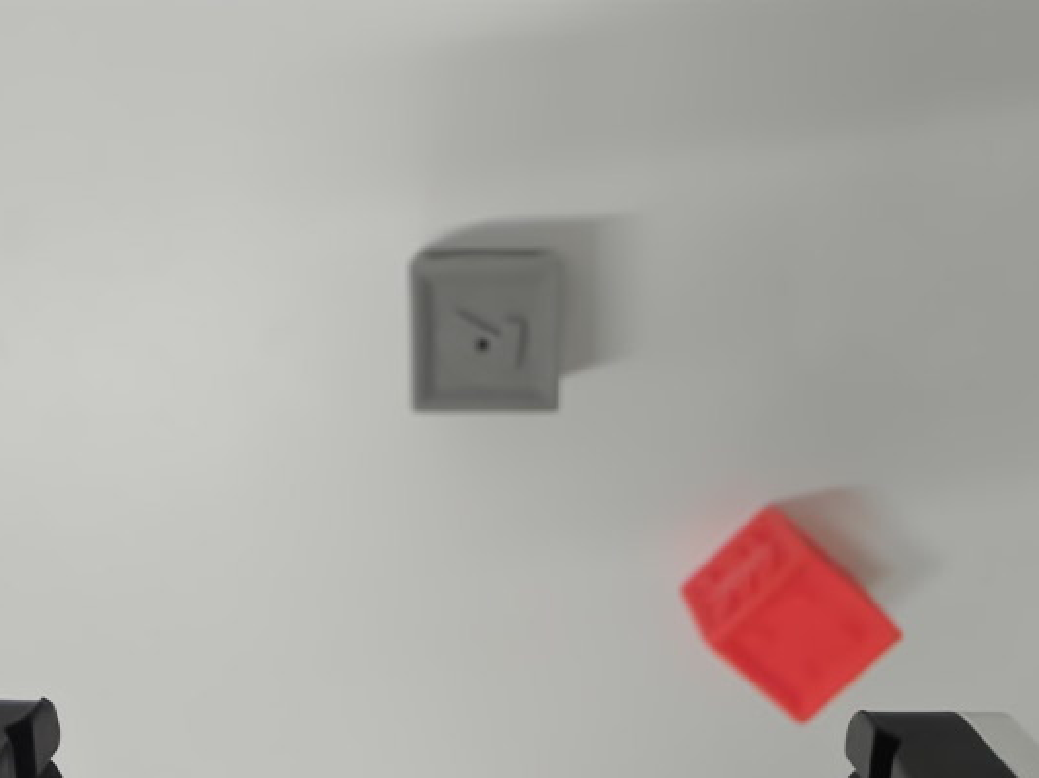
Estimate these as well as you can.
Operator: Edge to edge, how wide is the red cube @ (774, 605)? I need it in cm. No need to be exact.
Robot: roughly 7 centimeters
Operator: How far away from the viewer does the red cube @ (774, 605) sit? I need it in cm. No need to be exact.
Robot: I'd say 39 centimeters.
